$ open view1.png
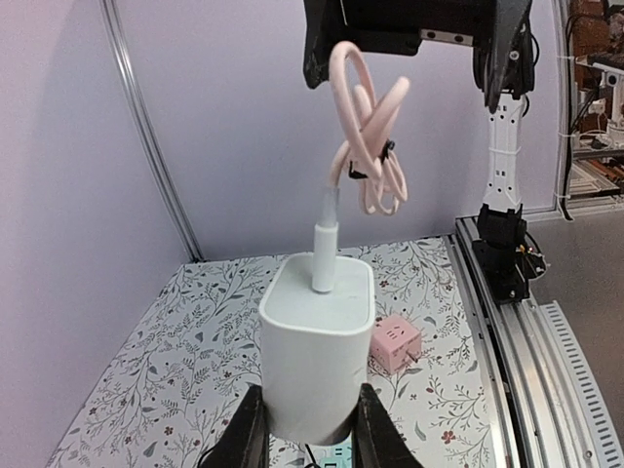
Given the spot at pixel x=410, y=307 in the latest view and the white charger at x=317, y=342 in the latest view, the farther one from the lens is the spot at pixel x=410, y=307 in the latest view.
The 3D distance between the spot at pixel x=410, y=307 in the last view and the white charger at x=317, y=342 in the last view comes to 21.3 inches.
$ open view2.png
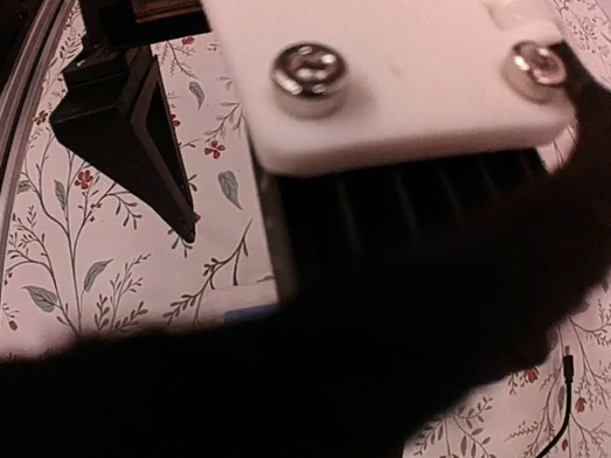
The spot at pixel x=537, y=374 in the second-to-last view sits 14.6 inches from the camera.
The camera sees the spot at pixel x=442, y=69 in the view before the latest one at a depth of 24.4 inches.
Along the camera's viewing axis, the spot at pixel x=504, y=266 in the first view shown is 21.6 inches out.
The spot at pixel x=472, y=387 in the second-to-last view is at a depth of 15.4 inches.
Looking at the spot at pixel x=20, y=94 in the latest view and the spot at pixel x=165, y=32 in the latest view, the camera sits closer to the spot at pixel x=165, y=32 in the latest view.
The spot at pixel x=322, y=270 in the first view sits 3.2 inches from the camera.
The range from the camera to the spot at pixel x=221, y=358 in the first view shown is 22.1 inches.
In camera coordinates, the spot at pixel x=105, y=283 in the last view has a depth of 9.5 inches.
